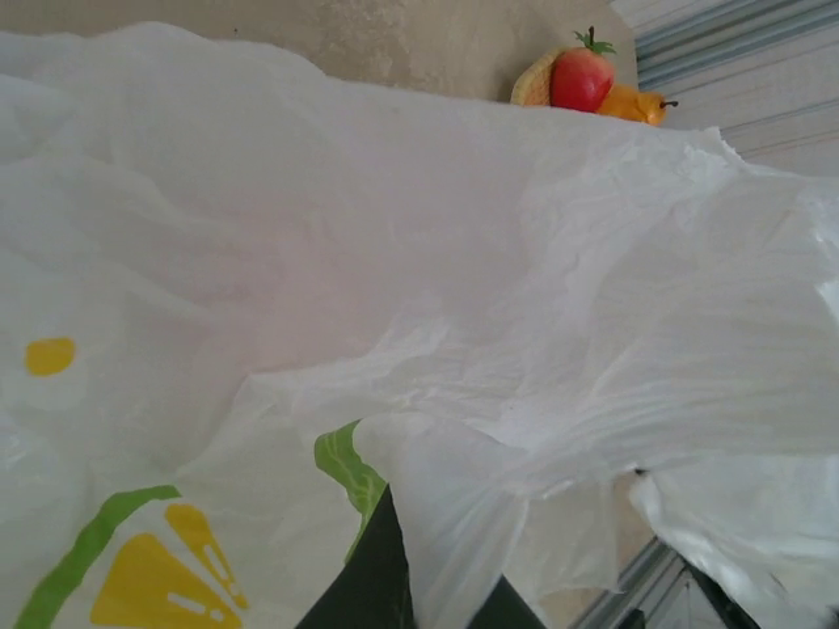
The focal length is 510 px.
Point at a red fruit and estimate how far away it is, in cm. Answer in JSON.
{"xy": [584, 75], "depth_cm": 46.3}
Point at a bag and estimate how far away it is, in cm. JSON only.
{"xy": [264, 254], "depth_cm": 24.4}
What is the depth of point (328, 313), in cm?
25.1
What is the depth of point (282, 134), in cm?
25.4
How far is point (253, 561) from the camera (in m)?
0.206
